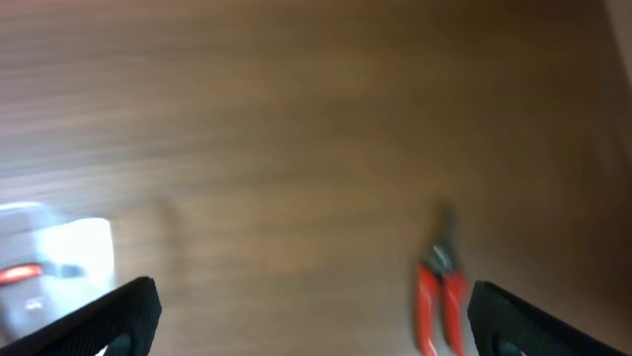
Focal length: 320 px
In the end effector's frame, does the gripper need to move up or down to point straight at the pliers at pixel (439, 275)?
Down.
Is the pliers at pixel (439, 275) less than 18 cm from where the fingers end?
No.
